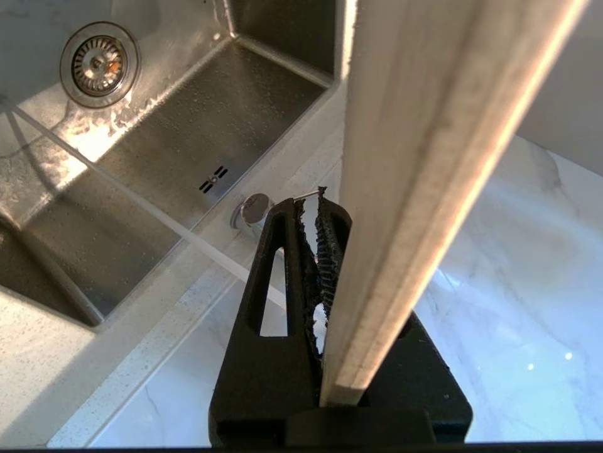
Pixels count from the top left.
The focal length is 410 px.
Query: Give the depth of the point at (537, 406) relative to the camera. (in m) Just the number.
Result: 0.539
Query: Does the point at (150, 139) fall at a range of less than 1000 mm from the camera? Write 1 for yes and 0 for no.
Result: 1
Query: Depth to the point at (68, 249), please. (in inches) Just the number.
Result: 21.1
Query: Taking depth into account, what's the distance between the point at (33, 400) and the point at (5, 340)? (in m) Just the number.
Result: 0.127
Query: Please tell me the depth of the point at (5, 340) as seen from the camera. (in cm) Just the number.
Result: 35.7
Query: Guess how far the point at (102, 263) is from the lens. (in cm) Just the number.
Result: 53.3
